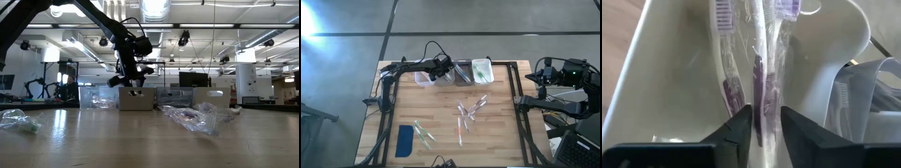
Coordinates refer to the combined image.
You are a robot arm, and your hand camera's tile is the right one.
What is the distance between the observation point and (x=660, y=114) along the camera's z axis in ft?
0.420

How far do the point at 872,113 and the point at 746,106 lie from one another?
223 millimetres

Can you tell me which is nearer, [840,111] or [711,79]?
[711,79]

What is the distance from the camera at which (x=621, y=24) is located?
0.117 meters

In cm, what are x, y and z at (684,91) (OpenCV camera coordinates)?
(-6.1, 0.6, 13.4)

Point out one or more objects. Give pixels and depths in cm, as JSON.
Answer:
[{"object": "wrapped purple toothbrush", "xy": [760, 86], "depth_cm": 9.3}]

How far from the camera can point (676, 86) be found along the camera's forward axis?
0.435 feet

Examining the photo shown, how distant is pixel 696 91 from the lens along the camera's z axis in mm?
138

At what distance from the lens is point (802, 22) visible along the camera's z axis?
0.123 meters

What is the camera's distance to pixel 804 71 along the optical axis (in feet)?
0.499

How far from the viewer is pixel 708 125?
0.459 ft

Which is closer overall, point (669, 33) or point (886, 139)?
point (669, 33)

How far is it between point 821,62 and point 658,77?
147mm

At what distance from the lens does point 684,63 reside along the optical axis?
5.30 inches

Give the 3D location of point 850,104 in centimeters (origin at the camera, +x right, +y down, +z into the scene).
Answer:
(10.9, 2.1, 16.7)

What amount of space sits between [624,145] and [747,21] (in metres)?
0.082

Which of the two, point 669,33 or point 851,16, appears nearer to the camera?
point 851,16

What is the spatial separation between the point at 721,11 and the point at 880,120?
10.14 inches
